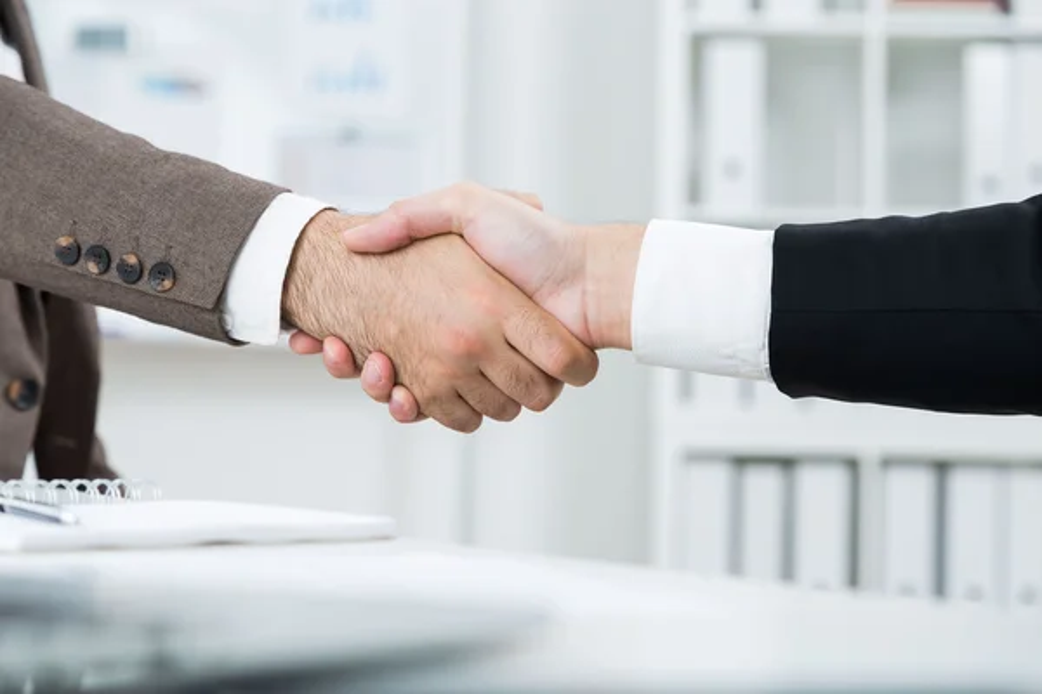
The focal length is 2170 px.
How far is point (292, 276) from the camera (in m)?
2.476
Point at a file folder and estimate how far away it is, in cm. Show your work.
Pixel: (733, 122)
Edges: (733, 39), (733, 209)
Size in pixels = 209 - 39 = 170 px
Physical size ≈ 31.0 cm
Distance from the camera = focal length × physical size / size in pixels = 2170 × 31.0 / 170 = 395.7 cm
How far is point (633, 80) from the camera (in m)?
4.407
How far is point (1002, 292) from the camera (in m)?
2.248
